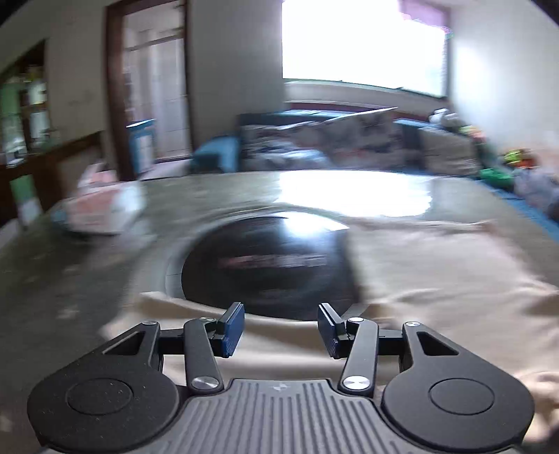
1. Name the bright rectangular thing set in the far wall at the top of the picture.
a window
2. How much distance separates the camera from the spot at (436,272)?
26.4 cm
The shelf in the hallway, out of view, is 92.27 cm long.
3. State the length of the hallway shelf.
92.27 cm
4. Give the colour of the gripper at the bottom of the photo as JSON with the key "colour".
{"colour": "black"}
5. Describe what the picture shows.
A blurry indoor view shows a two-fingered gripper over a surface with pale beige and dark rounded areas, with a doorway and a bright window behind.
